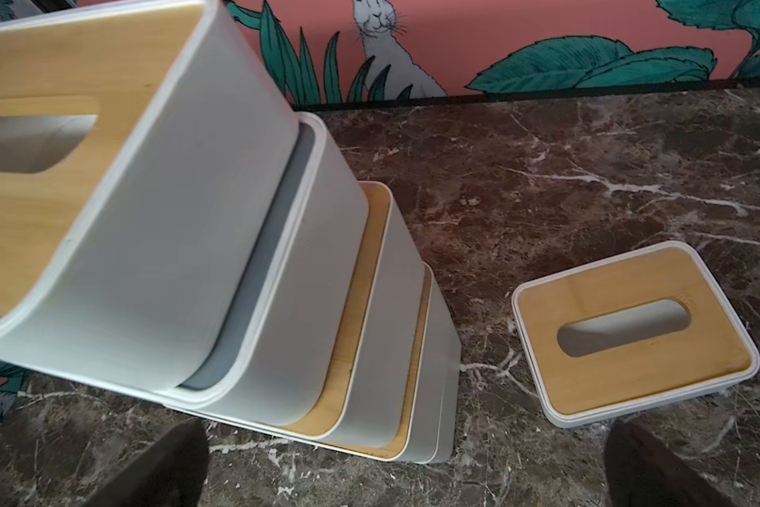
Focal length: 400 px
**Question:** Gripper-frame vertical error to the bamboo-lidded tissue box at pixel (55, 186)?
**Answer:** up 1.7 inches

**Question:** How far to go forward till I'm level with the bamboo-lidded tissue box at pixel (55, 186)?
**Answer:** about 1.7 inches

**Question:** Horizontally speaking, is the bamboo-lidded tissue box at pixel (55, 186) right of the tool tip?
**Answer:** nope

